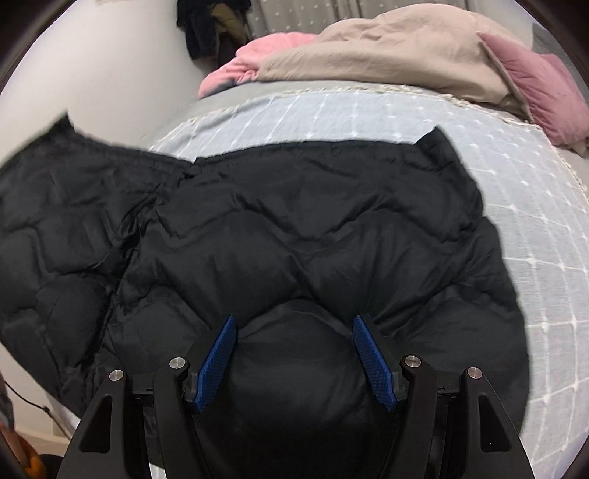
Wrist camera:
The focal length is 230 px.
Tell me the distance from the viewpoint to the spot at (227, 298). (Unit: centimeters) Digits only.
13.4
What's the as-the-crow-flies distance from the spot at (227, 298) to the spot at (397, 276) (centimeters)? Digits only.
10.4
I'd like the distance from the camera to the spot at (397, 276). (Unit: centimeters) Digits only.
12.6
